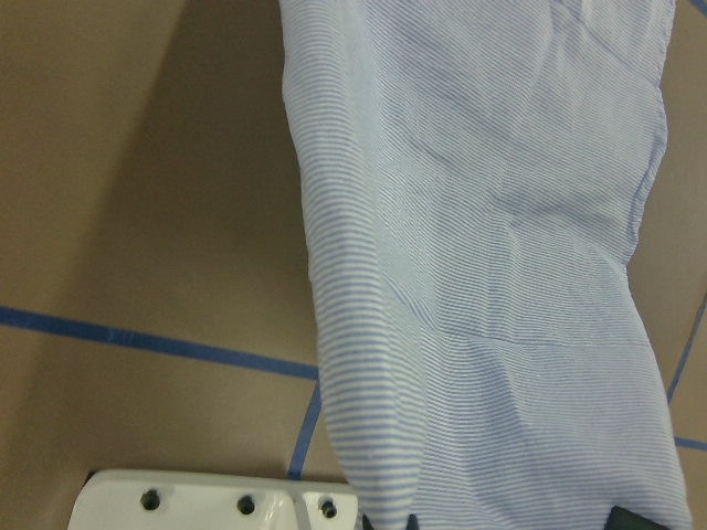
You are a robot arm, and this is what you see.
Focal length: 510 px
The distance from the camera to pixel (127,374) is 32.1 cm.
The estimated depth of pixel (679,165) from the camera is 46.6 cm.
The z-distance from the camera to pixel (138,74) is 29.6 cm.
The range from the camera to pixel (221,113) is 31.4 cm.
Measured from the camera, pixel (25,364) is 29.9 cm away.
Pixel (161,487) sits 31.2 cm from the camera.
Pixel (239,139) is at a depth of 32.0 cm.
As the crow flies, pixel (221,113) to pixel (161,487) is 23.1 cm.
